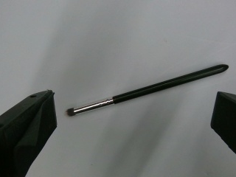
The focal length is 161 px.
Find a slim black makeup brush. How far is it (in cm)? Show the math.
Location: (146, 91)
Opposite edges: (67, 113), (228, 66)
Apparent size = sqrt((228 - 67)^2 + (113 - 66)^2) = 168 px
Physical size ≈ 15.6 cm
Depth = focal length * physical size / apparent size = 161 * 15.6 / 168 = 14.9 cm
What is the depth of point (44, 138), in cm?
7.6
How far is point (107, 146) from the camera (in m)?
0.161
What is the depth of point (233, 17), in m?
0.134
